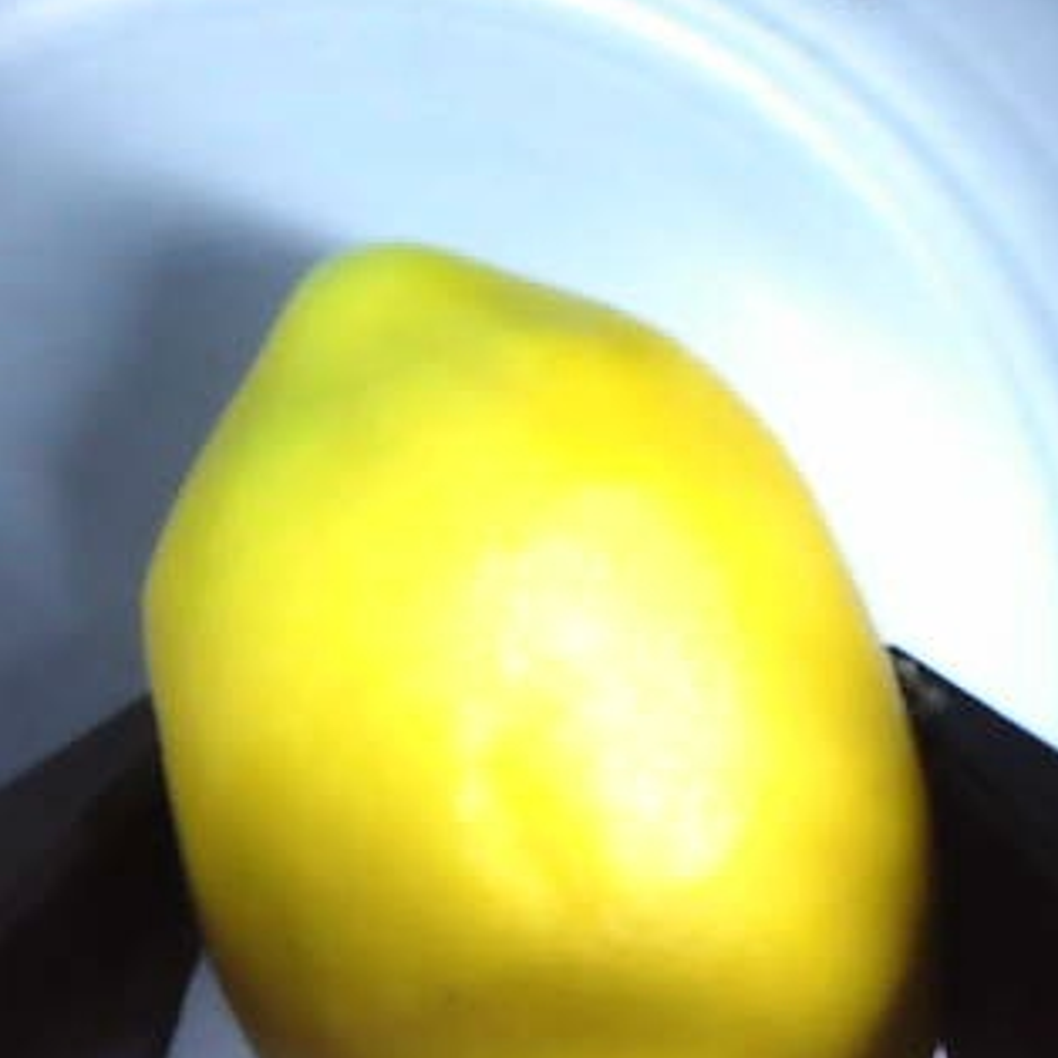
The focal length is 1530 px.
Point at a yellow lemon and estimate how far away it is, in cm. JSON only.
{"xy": [547, 796], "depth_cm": 9.2}
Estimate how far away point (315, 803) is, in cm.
9.4
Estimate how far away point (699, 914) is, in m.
0.09
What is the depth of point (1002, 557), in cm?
18.9
